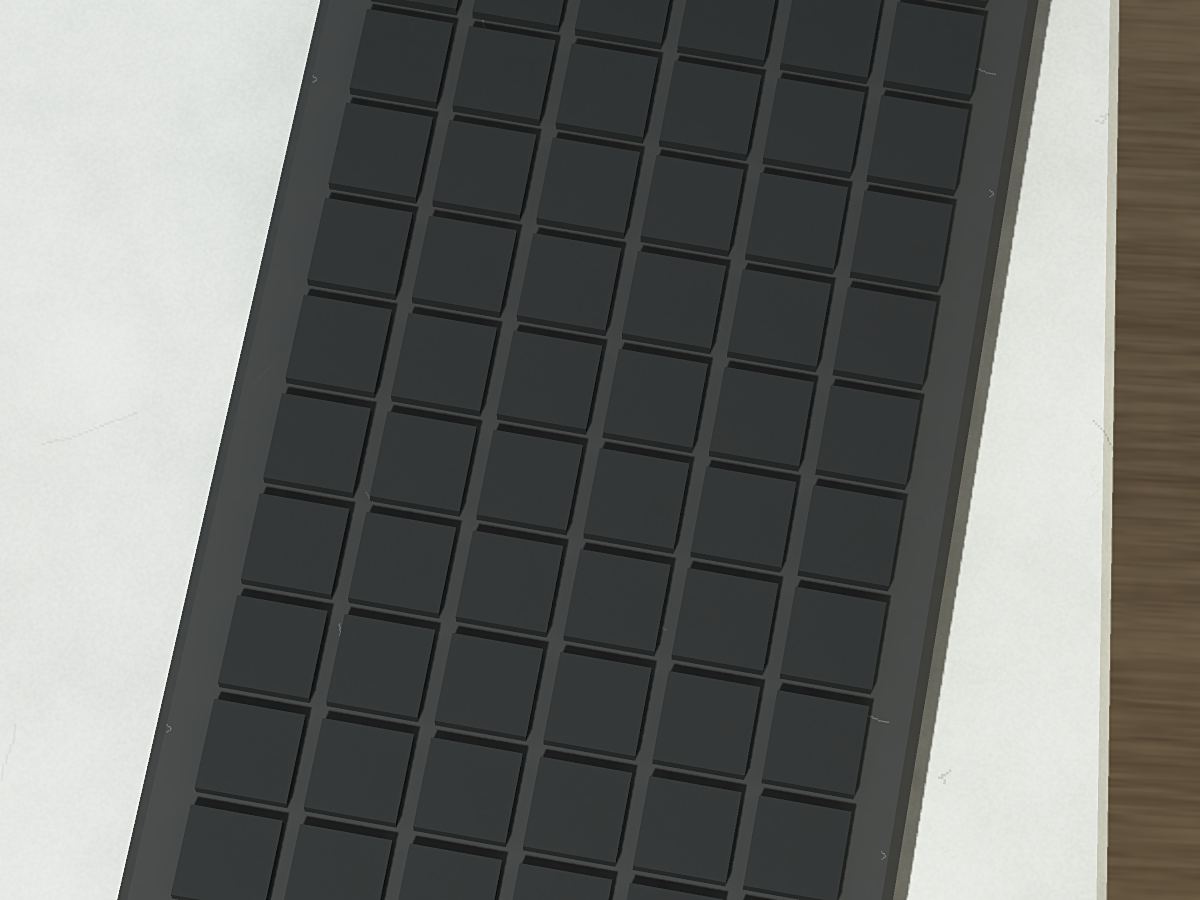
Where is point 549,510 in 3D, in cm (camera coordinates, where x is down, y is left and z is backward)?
(1.1, 0.9, -73.0)

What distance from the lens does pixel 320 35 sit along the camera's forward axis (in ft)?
2.506

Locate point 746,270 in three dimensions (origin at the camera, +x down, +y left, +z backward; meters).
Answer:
(-0.032, -0.026, -0.745)

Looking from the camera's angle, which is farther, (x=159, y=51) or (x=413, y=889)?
(x=159, y=51)

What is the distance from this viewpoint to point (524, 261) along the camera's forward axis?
749 millimetres

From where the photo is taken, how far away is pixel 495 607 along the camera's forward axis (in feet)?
2.375

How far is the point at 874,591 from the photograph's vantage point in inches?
28.68

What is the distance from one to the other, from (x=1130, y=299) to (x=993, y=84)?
92.6cm

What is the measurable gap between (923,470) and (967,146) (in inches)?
2.48

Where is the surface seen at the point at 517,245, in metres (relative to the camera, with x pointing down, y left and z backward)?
(-0.037, 0.015, -0.750)

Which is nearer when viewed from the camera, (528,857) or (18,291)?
(528,857)

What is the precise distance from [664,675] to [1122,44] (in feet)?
3.384

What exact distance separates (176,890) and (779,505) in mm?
124

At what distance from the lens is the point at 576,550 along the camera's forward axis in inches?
28.76

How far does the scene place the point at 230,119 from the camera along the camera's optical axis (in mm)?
773

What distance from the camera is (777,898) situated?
2.329ft

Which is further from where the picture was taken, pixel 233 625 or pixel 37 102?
pixel 37 102

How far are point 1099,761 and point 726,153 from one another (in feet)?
0.419

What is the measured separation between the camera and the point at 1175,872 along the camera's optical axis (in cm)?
159.7

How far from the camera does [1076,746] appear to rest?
2.407 ft

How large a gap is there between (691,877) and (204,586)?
9.9 cm
